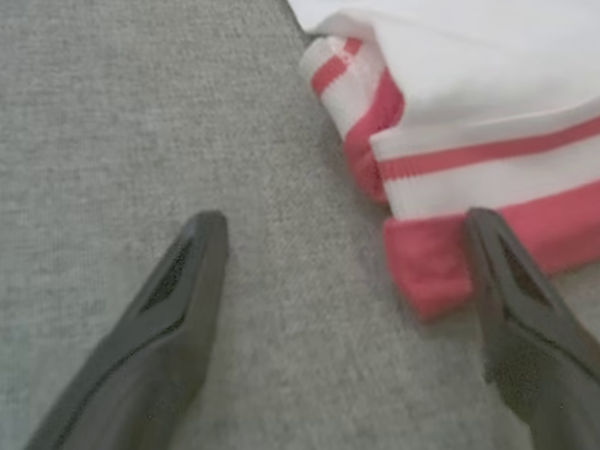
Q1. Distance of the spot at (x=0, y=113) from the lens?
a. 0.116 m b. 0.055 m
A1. a

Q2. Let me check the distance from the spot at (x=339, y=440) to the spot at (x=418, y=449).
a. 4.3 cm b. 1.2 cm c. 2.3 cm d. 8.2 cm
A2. b

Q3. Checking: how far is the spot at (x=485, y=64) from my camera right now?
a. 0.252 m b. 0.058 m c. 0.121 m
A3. c

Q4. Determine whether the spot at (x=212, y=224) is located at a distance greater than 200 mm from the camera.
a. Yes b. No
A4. b

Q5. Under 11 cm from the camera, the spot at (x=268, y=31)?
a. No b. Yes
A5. a

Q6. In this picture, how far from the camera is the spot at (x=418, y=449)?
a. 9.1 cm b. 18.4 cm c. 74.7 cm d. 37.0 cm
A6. a

